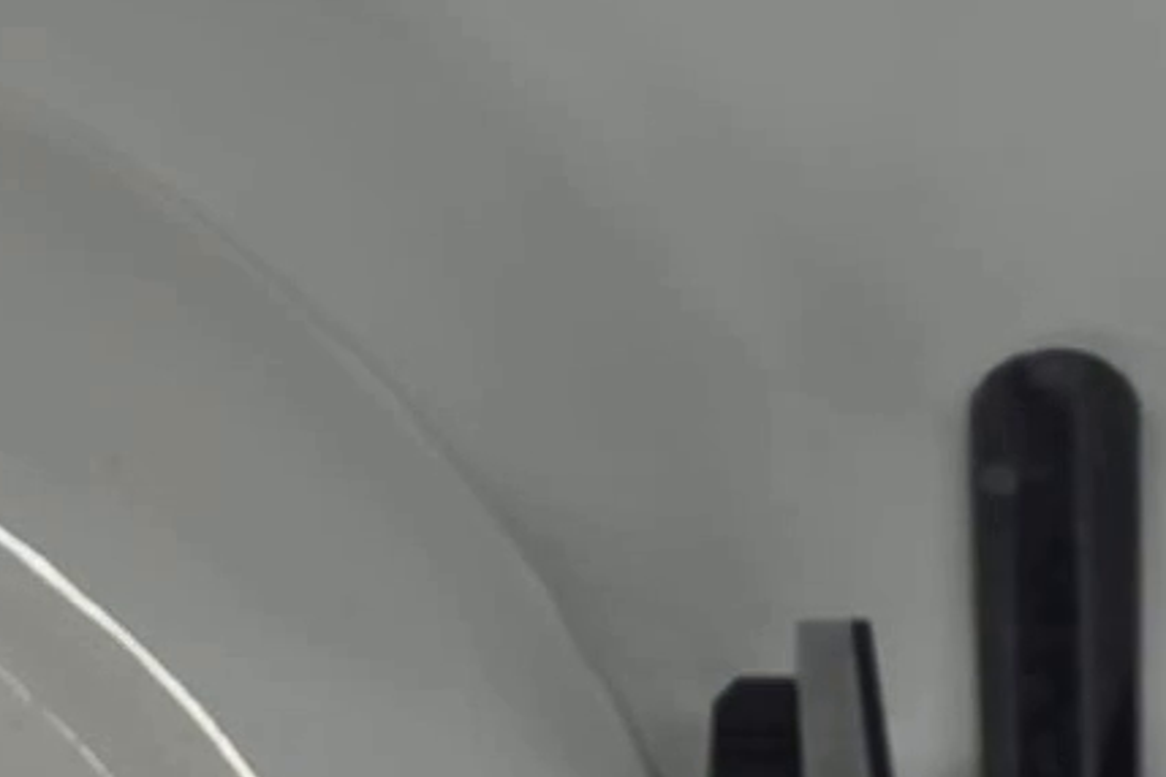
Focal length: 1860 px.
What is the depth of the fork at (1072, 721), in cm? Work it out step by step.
Real size ≈ 1.5 cm
Opposite edges: (977, 721), (1142, 721)
Size in the image = 1142 - 977 = 165 px
Depth = focal length * real size / size in the image = 1860 * 1.5 / 165 = 16.9 cm
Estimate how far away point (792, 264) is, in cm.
17.6
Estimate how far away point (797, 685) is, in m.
0.15
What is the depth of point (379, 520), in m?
0.17
